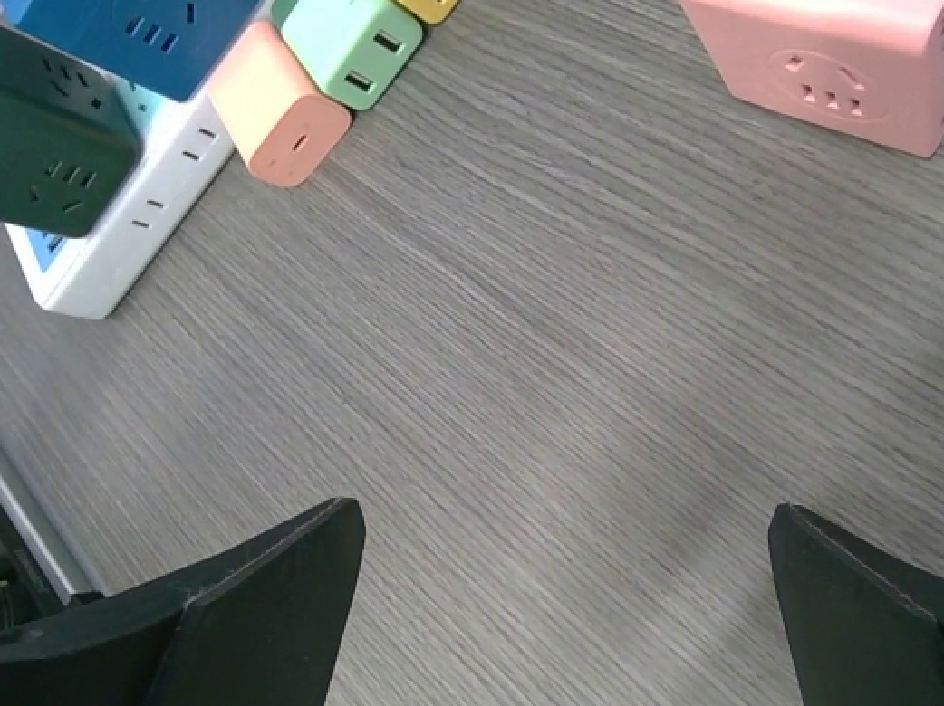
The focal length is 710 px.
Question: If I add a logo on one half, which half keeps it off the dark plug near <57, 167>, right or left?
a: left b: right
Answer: b

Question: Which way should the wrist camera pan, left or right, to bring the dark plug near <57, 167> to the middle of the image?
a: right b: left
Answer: b

